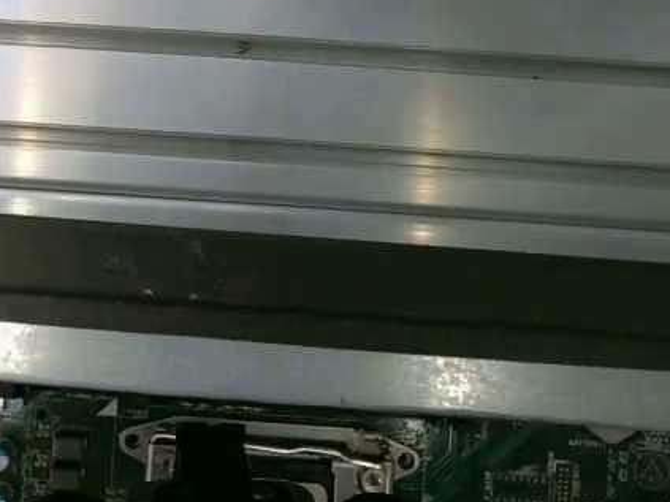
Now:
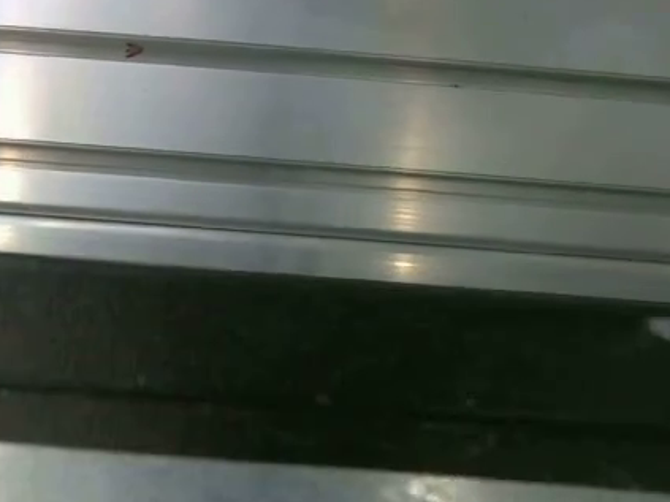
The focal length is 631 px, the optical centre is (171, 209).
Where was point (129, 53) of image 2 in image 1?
[240, 49]
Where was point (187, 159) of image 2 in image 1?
[294, 146]
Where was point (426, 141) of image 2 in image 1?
[510, 129]
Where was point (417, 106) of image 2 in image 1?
[502, 97]
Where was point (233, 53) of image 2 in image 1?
[335, 49]
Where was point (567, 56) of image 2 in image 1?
[643, 49]
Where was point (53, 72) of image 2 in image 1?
[165, 67]
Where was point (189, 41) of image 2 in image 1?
[295, 40]
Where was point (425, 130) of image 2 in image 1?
[509, 119]
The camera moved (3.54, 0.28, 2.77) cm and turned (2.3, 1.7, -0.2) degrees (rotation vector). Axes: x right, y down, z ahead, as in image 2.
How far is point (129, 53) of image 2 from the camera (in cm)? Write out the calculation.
In image 1: (240, 49)
Lens distortion: small
Without the rotation = (240, 49) rotated by (-2.3, -1.7, 0.2) degrees = (221, 76)
Shift in x = 221 - 129 = 92 px
Pixels from centre = 221 - 171 = 50 px
Depth = (focal length * move right - pixels from centre * move ahead) / shift = (631 * 3.54 - 50 * 2.77) / 92 = (2233.74 - 138.5) / 92 = 2095.24 / 92 = 22.8 cm
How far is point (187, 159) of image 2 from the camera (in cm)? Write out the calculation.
In image 1: (294, 146)
Lens distortion: small
Without the rotation = (294, 146) rotated by (-2.3, -1.7, 0.2) degrees = (274, 172)
Shift in x = 274 - 187 = 87 px
Pixels from centre = 274 - 171 = 103 px
Depth = (focal length * move right - pixels from centre * move ahead) / shift = (631 * 3.54 - 103 * 2.77) / 87 = (2233.74 - 285.31) / 87 = 1948.43 / 87 = 22.4 cm
